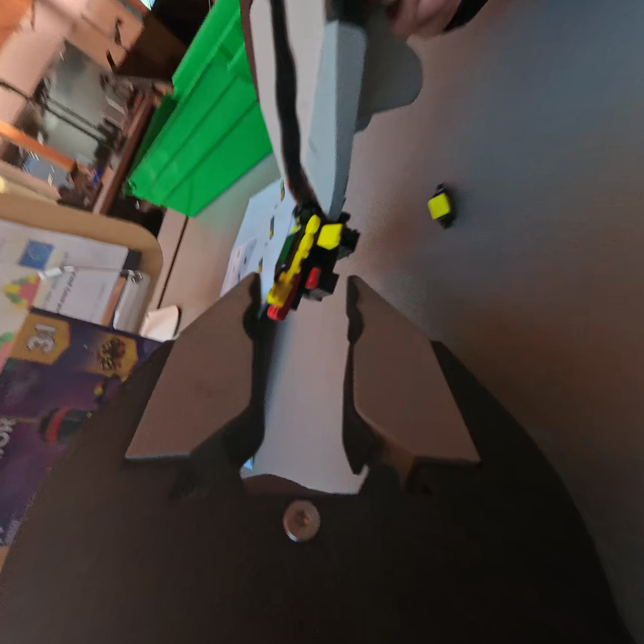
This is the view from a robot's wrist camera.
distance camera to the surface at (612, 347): 11 centimetres
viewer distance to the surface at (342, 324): 19 centimetres
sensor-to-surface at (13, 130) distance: 452 centimetres
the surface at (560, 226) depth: 13 centimetres
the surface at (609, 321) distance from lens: 11 centimetres
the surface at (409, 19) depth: 14 centimetres
